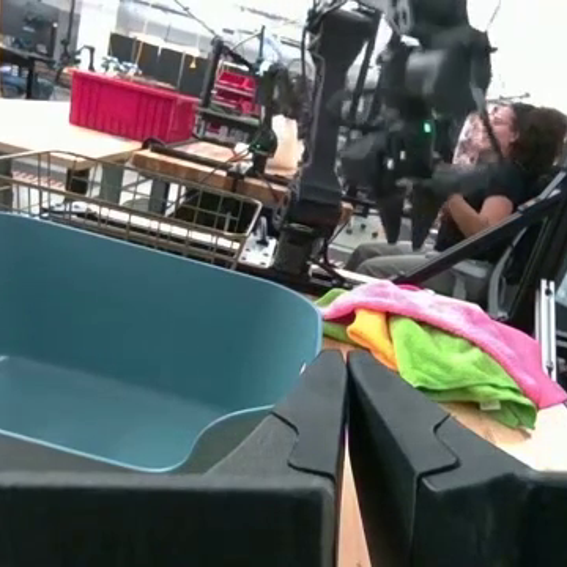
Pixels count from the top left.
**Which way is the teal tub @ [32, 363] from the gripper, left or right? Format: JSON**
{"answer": "left"}

